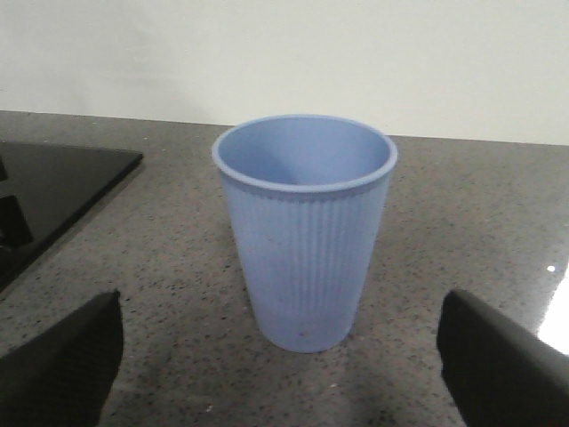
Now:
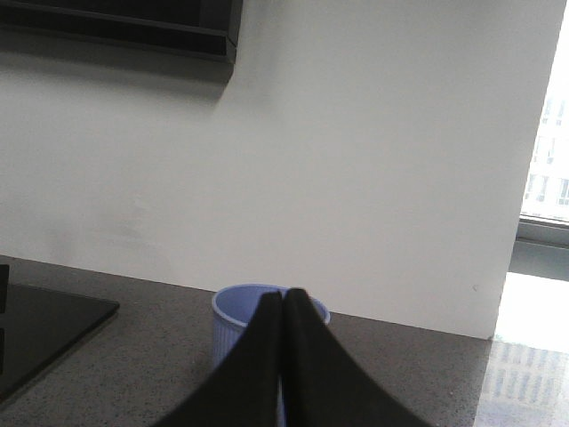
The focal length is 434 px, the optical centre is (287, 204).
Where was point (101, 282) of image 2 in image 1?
[124, 130]
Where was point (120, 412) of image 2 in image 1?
[145, 284]
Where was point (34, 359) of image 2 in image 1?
[43, 230]
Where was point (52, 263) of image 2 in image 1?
[70, 114]
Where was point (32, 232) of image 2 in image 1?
[37, 80]
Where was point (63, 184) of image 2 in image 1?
[49, 14]
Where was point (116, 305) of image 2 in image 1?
[139, 156]
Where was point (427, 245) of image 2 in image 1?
[534, 29]
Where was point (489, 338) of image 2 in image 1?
out of view
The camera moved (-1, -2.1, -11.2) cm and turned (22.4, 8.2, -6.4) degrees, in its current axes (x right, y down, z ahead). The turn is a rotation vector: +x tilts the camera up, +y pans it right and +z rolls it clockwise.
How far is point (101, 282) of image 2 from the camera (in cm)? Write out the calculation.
Match in image 1: (124, 130)
Lens distortion: small
With the camera's turn undone = (124, 130) rotated by (-22.4, -8.2, 6.4) degrees = (48, 280)
Shift in x = 48 - 101 = -53 px
Pixels from centre = 48 - 287 = -239 px
Depth = (focal length * move right - pixels from centre * move ahead) / shift = (434 * (-1) - (-239) * (-11.2)) / (-53) = (-434 - 2676.8) / (-53) = -3110.8 / (-53) = 58.7 cm
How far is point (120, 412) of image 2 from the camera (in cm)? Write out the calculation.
Match in image 1: (145, 284)
Lens distortion: small
With the camera's turn undone = (145, 284) rotated by (-22.4, -8.2, 6.4) degrees = (19, 471)
Shift in x = 19 - 120 = -101 px
Pixels from centre = 19 - 287 = -268 px
Depth = (focal length * move right - pixels from centre * move ahead) / shift = (434 * (-1) - (-268) * (-11.2)) / (-101) = (-434 - 3001.6) / (-101) = -3435.6 / (-101) = 34.0 cm
